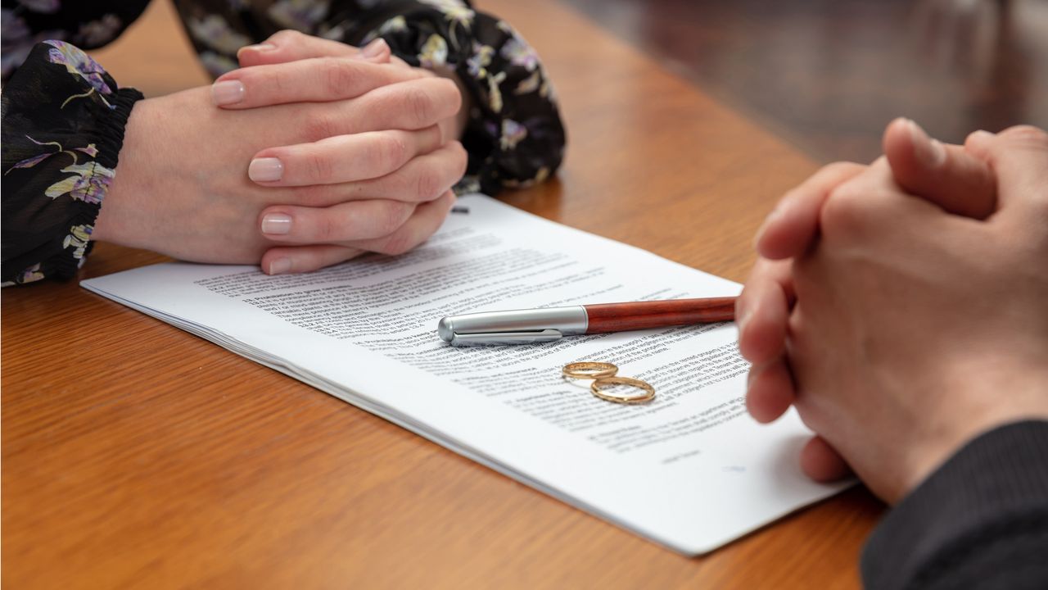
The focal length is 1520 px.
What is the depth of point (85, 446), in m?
0.481
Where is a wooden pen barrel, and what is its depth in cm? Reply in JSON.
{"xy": [657, 314], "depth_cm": 56.3}
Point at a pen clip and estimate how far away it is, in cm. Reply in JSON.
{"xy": [505, 337], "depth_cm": 54.6}
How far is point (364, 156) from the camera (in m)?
0.625
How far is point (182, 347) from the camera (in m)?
0.549
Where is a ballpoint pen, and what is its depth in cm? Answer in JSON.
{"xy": [580, 320], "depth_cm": 55.4}
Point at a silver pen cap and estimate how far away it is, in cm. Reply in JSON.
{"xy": [512, 327], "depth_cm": 54.6}
